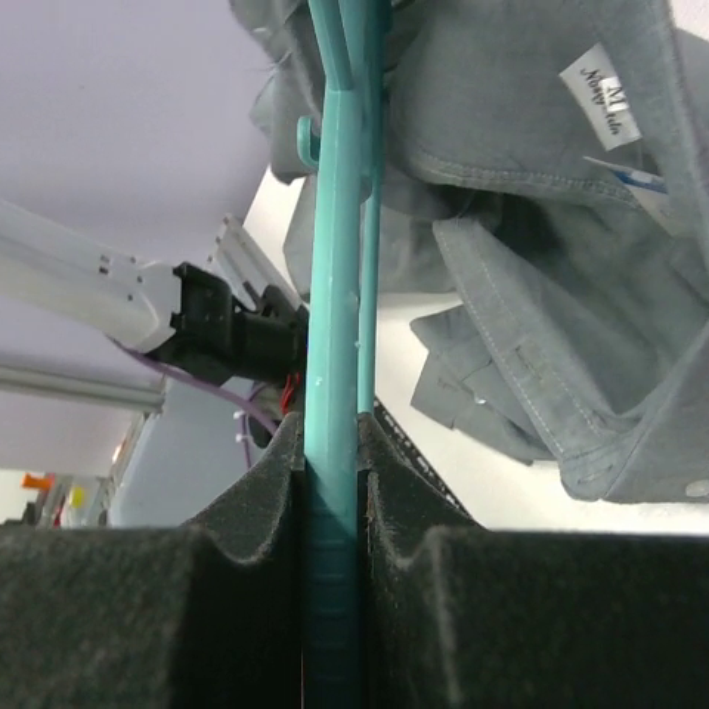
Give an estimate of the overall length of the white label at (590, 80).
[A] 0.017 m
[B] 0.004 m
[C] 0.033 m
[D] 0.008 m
C
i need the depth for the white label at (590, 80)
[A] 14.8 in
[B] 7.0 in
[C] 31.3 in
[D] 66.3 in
B
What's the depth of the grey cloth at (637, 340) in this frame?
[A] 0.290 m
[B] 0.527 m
A
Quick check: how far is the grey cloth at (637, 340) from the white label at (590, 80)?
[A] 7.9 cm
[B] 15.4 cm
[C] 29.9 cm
B
